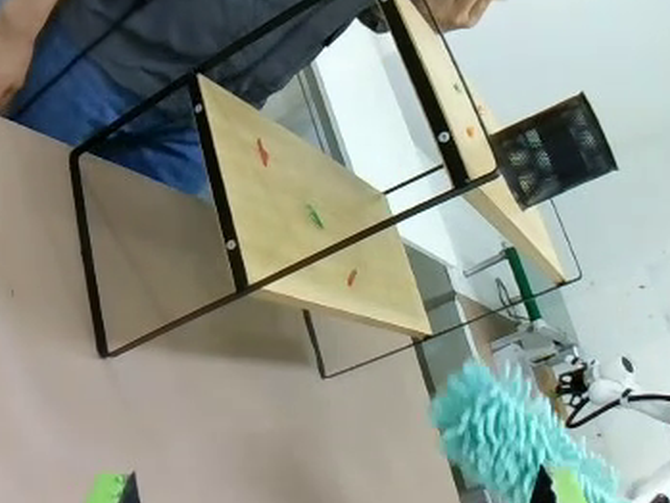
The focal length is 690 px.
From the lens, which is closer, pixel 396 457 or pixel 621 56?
pixel 396 457

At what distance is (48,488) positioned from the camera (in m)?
0.47

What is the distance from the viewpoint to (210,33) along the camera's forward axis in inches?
29.07

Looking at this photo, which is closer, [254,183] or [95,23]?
[254,183]

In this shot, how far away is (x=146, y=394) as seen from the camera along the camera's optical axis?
619 millimetres

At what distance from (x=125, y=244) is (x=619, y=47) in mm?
3099

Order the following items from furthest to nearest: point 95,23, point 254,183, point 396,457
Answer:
point 396,457 > point 95,23 > point 254,183

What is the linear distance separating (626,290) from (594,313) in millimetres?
240

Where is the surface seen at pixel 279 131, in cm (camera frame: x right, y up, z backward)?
(-5.6, 12.4, -70.2)

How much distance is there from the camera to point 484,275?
261.3 centimetres

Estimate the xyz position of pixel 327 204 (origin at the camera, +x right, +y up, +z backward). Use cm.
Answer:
(-0.8, 4.9, -72.0)

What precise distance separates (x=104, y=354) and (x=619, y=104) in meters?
3.60

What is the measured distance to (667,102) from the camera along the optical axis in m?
3.67

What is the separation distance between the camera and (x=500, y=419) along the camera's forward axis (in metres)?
0.60

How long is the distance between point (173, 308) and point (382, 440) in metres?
0.46

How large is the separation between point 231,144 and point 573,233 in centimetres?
384.8

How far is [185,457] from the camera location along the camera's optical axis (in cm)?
62.3

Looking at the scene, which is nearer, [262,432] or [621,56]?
[262,432]

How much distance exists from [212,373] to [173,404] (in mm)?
86

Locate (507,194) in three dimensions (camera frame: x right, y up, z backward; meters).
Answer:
(0.151, 0.051, -0.592)

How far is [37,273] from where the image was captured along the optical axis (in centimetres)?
56.4

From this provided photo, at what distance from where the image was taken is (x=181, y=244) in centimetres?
78.2

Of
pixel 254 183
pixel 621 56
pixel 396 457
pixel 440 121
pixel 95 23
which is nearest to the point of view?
pixel 440 121
